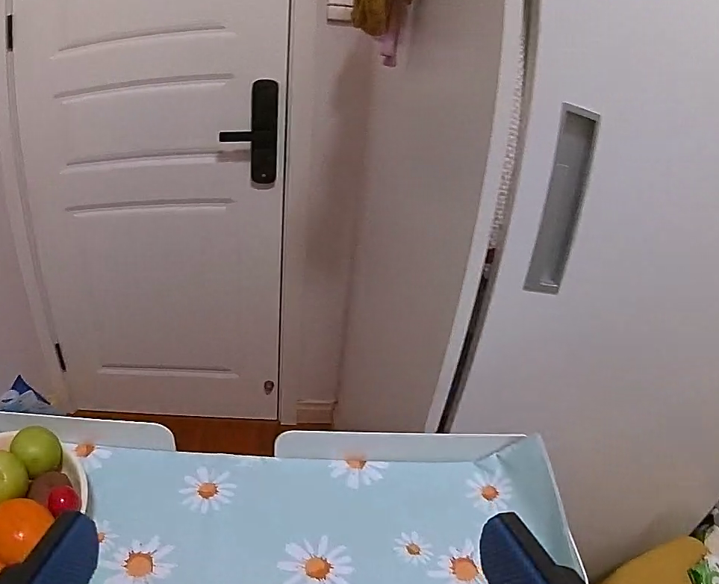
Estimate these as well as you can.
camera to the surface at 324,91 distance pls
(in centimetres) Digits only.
107.3
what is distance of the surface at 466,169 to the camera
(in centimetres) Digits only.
45.2
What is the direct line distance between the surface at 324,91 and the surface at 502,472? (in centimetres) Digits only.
96.1
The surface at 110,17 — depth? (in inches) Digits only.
35.2
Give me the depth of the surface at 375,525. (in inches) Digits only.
14.8
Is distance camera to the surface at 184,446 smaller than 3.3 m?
yes
